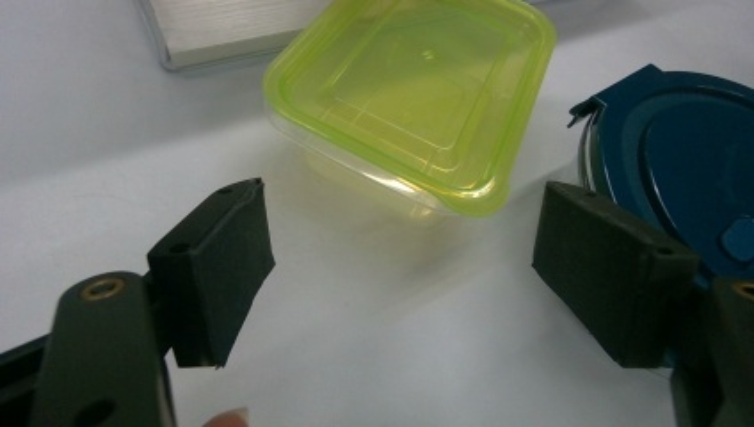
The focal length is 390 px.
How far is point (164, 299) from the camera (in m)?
0.073
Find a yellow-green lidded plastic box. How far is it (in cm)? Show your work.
Location: (413, 98)
Endpoints: (291, 46), (526, 120)
Apparent size = sqrt((526 - 291)^2 + (120 - 46)^2) = 246 px
True size: about 11.2 cm
Depth = focal length * true size / apparent size = 390 * 11.2 / 246 = 17.8 cm
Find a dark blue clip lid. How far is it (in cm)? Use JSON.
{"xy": [685, 169], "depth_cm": 15.8}
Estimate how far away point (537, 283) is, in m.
0.195
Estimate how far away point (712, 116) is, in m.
0.175
